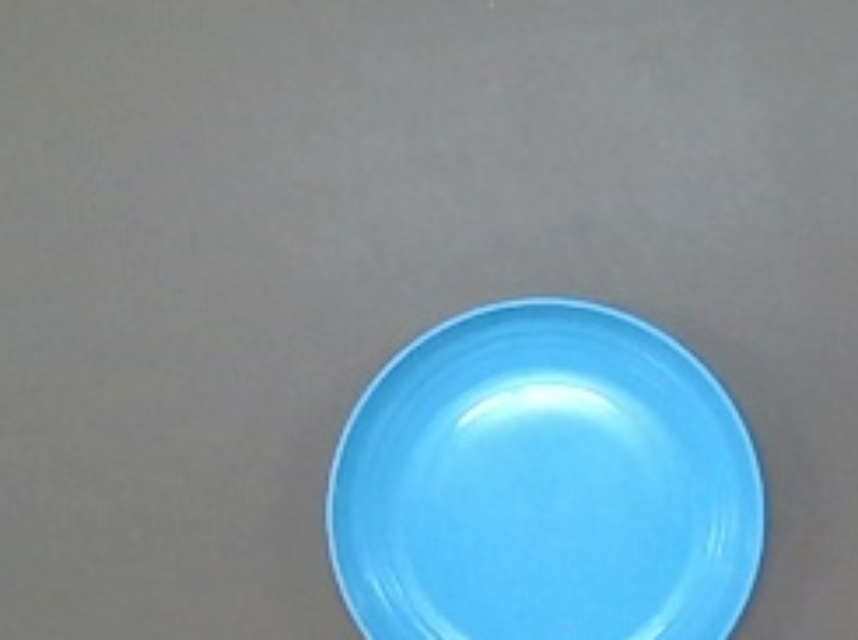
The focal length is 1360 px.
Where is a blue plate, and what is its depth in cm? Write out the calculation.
Location: (544, 519)
Edges: (327, 515), (765, 515)
Size in the image = 765 − 327 = 438 px
True size ≈ 19.8 cm
Depth = focal length × true size ÷ size in the image = 1360 × 19.8 ÷ 438 = 61.5 cm
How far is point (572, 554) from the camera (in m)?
0.630
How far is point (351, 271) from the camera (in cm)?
62.8
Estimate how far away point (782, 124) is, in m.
0.615
